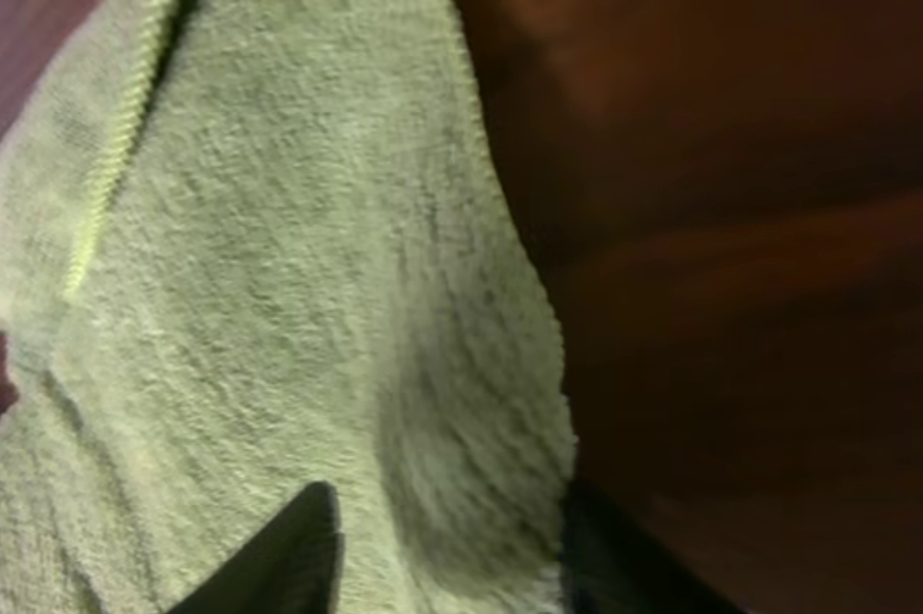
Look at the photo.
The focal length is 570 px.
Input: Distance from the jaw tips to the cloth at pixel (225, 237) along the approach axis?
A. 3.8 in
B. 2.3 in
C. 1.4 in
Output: C
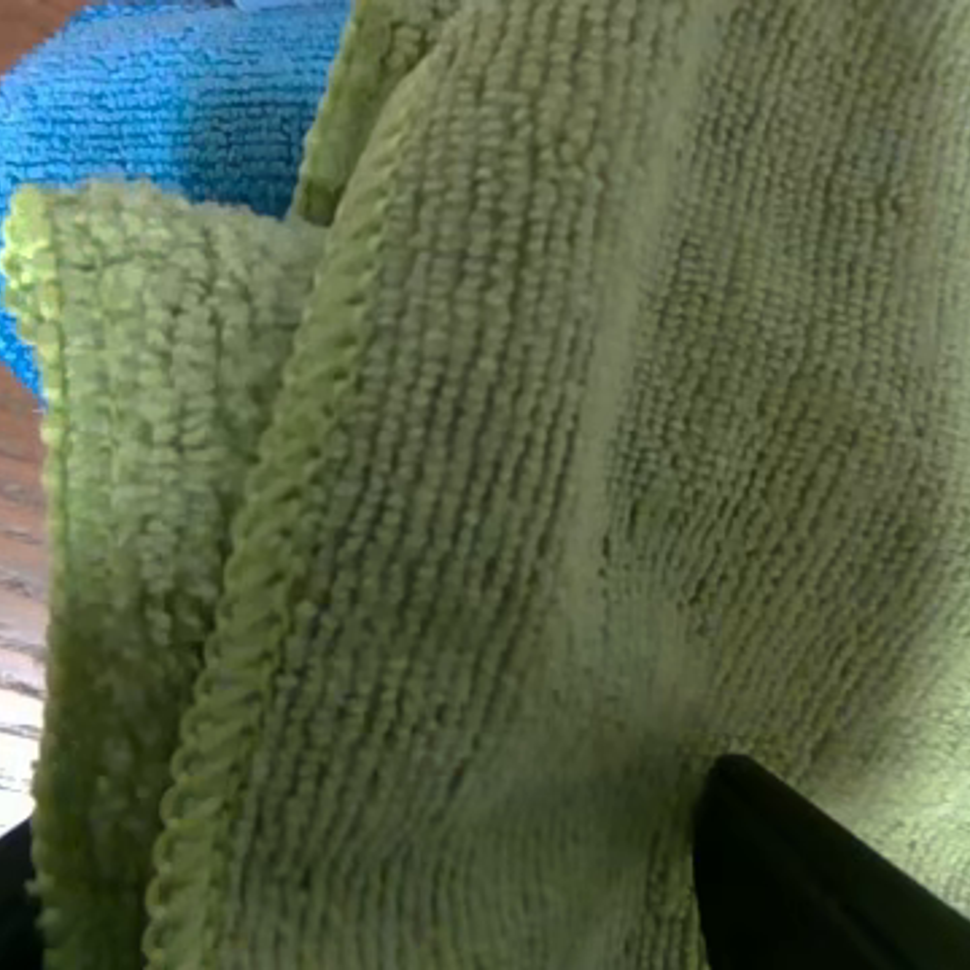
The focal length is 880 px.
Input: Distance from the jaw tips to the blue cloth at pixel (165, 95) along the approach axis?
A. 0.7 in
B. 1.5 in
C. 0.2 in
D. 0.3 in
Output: B
